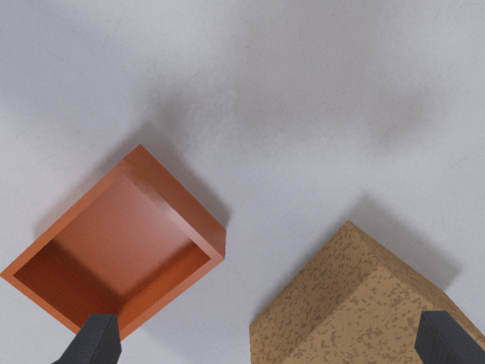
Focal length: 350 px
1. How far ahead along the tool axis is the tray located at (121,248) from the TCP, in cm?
Something like 10.5 centimeters.
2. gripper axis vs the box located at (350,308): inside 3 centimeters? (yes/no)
no
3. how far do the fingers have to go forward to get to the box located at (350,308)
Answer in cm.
5.4 centimeters along the approach axis.
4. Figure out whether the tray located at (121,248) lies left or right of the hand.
Left, judging by the image.
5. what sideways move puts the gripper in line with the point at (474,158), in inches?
Maybe 5.4 inches right.
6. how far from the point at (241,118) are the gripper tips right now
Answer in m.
0.125 meters away.
